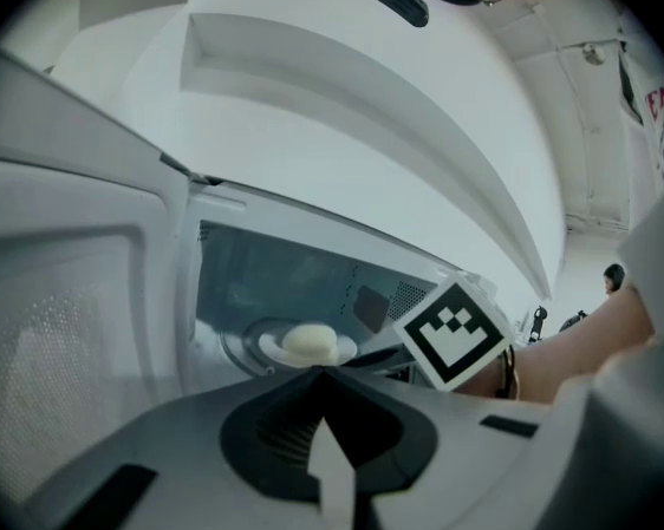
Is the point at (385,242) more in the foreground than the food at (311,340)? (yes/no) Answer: yes
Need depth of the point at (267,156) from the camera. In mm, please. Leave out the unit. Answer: 411
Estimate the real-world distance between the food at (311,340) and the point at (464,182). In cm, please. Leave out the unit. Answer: 93
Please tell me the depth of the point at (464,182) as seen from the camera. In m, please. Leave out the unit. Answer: 0.69
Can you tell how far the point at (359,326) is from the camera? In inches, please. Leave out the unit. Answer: 14
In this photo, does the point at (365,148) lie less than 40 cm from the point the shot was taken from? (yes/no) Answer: no
